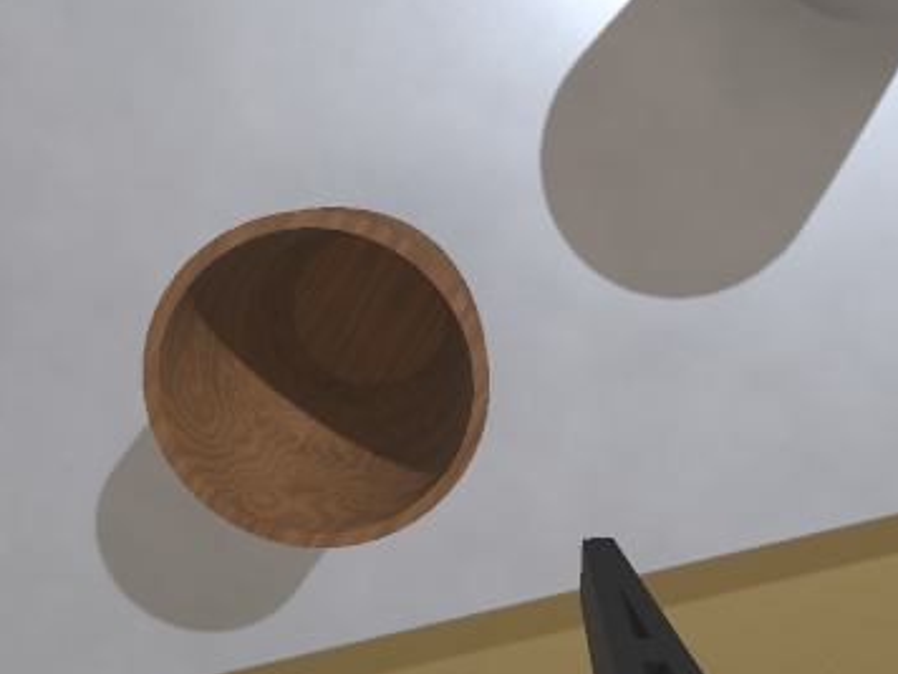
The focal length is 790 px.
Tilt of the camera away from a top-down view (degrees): 12
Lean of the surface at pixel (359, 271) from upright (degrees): 90
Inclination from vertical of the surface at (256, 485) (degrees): 1
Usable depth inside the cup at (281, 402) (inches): 3.6
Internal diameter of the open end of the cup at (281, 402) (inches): 2.5
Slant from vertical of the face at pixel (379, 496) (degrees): 1
